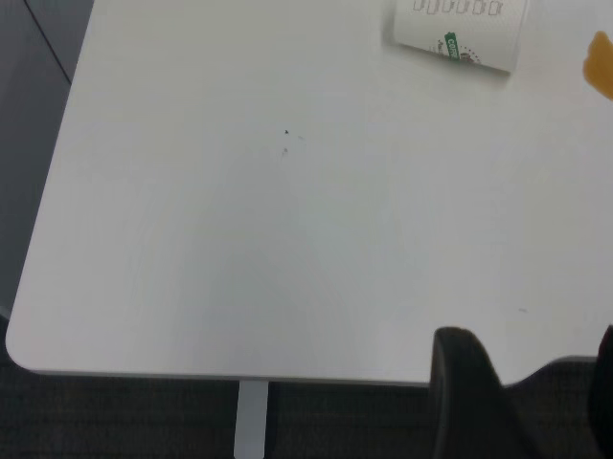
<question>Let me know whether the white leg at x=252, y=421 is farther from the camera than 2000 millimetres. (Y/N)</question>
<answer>N</answer>
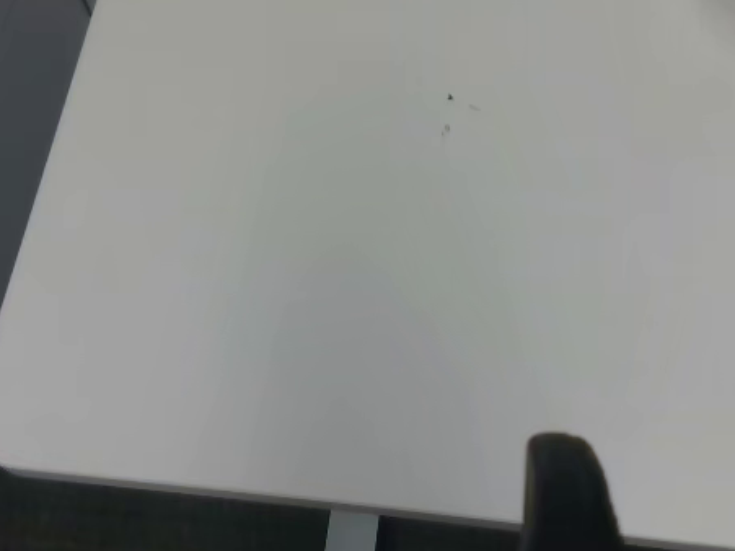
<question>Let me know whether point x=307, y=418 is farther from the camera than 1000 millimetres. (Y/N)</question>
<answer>N</answer>
